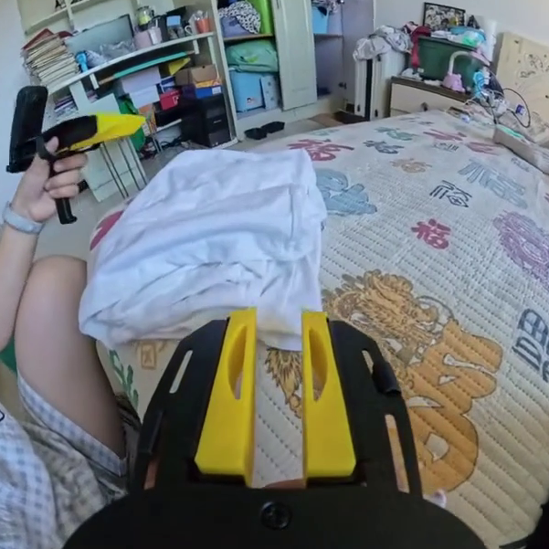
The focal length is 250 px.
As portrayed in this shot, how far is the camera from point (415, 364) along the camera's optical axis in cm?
19.4

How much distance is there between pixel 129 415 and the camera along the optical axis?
542mm

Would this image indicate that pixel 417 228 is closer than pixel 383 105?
Yes

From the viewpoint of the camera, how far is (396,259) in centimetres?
27.8

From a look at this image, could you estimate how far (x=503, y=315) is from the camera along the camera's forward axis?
211 mm

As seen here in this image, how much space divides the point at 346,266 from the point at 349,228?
0.069m

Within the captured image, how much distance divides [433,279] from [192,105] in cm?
242.6

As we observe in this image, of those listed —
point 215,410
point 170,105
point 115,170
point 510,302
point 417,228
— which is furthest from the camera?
point 170,105

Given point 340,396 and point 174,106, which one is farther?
point 174,106

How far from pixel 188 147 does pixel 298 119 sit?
115.2 centimetres

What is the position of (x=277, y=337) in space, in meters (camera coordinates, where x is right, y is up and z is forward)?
(0.002, -0.055, 0.221)

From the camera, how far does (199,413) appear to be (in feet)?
0.215

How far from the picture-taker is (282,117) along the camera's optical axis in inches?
94.38

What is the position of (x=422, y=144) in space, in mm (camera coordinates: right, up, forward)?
(365, 341, 549)

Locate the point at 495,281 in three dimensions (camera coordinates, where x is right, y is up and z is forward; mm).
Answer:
(266, 3, 241)

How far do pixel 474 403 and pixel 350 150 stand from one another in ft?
1.678

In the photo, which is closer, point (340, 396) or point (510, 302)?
point (340, 396)

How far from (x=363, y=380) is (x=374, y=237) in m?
0.263

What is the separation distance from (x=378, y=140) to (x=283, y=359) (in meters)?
0.597

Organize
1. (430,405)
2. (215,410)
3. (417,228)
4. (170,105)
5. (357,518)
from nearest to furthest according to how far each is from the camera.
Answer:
(357,518)
(215,410)
(430,405)
(417,228)
(170,105)

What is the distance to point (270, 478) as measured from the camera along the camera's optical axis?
0.491 ft

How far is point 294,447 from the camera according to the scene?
16.3cm

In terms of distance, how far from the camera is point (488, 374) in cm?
17.5
